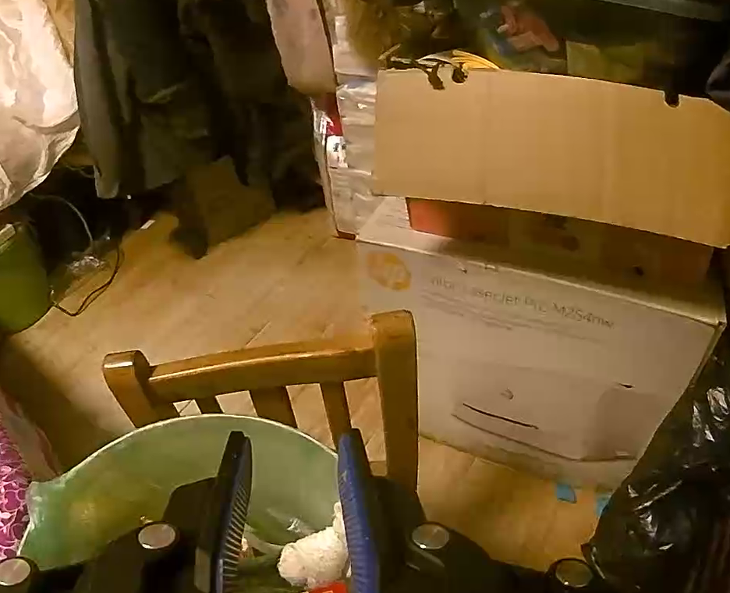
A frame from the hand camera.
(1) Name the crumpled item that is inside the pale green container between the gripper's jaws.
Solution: A crumpled white item is in the pale green container.
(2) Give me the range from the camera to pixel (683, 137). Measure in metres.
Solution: 0.347
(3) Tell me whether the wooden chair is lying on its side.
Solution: No, the wooden chair is standing upright.
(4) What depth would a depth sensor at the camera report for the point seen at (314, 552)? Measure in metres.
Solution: 0.306
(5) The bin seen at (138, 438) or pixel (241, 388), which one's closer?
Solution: bin seen at (138, 438)
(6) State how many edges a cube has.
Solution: Twelve edges
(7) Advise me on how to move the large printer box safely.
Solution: Clear off the things on top first, then lift it from underneath with both hands, keeping it level.
